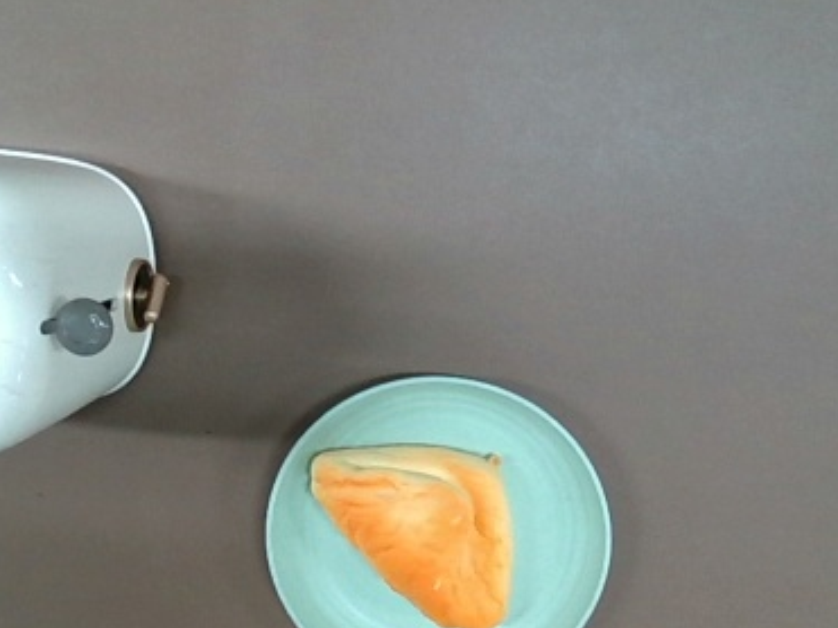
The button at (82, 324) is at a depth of 36.2cm.
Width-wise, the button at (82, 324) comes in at 2.4cm.
